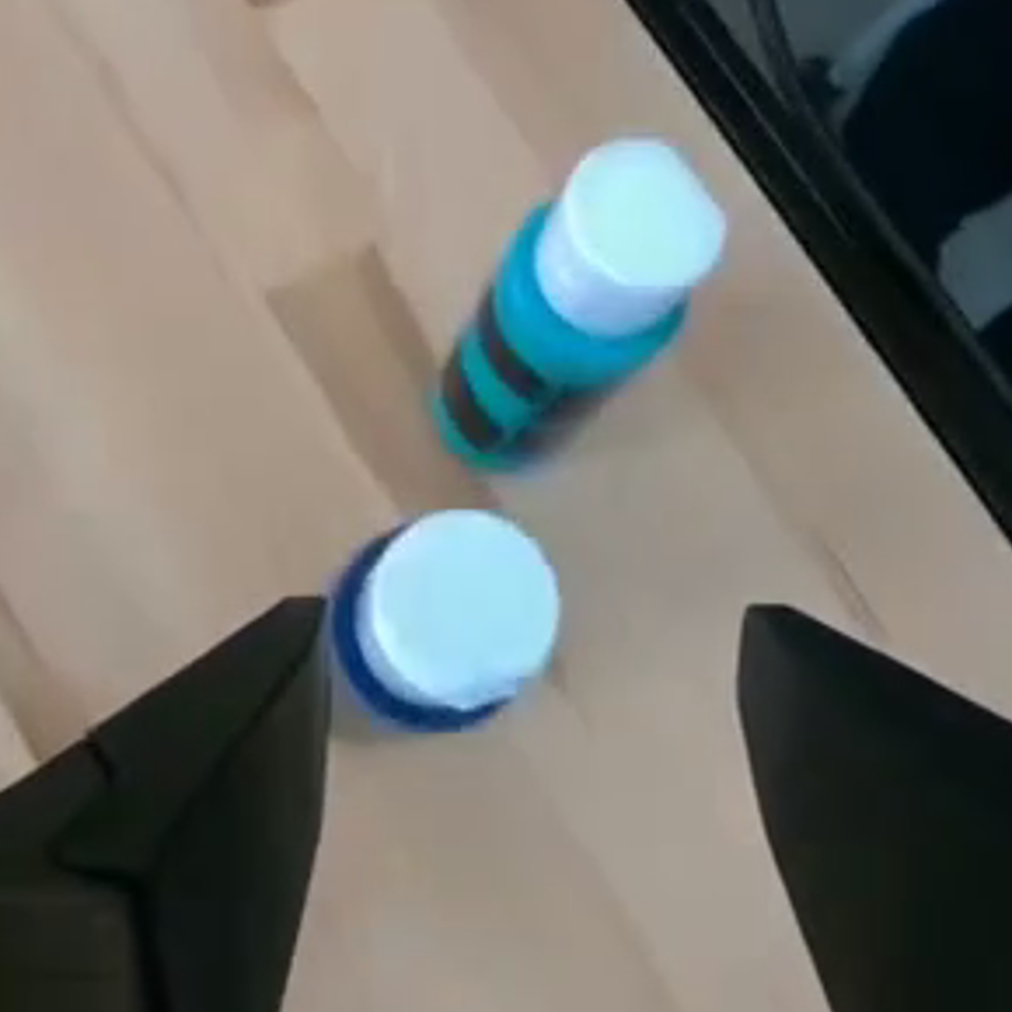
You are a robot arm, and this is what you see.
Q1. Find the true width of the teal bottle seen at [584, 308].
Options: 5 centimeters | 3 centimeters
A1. 3 centimeters

